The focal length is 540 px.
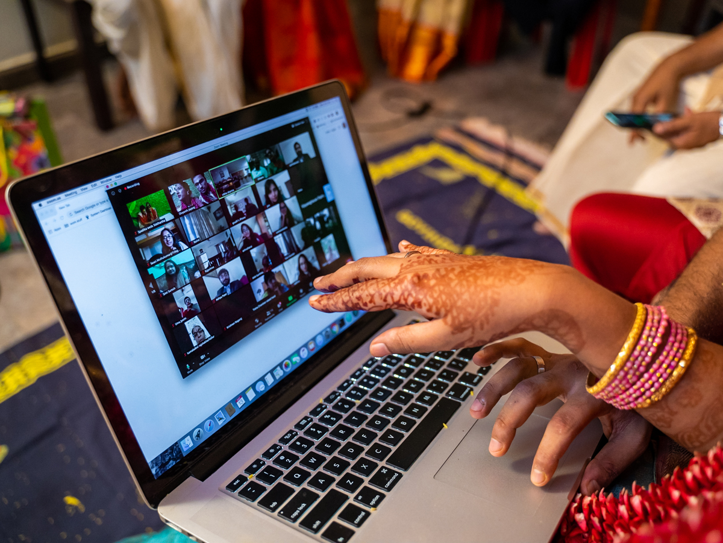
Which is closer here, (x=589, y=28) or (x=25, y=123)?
(x=25, y=123)

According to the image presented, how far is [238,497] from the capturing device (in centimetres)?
50

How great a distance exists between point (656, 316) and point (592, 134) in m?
1.24

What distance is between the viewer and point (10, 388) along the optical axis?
1040mm

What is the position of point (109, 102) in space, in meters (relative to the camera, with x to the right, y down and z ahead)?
(-0.99, -0.66, 2.10)

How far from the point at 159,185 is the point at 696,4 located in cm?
318

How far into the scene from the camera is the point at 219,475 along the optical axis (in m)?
0.52

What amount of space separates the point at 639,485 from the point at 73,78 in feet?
9.21

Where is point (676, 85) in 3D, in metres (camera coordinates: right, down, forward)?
(0.72, -0.42, 1.22)

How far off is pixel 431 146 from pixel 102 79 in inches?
49.9

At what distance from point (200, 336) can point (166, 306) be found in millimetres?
45

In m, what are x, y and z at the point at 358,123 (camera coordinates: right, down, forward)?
(-0.01, -0.61, 2.20)

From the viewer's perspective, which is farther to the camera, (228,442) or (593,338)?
(228,442)

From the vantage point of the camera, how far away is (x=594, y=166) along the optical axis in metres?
1.52

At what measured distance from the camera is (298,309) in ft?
2.01

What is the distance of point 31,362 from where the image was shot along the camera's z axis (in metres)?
1.11

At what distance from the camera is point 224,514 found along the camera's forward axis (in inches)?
19.0

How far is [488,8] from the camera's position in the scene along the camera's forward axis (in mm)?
2680

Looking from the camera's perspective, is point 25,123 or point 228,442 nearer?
point 228,442

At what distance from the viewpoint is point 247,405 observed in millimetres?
562

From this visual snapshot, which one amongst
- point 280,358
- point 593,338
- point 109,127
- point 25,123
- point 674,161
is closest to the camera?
point 593,338

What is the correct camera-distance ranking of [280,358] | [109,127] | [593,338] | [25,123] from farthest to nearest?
[109,127] > [25,123] > [280,358] > [593,338]

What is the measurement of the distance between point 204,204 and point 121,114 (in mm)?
2019
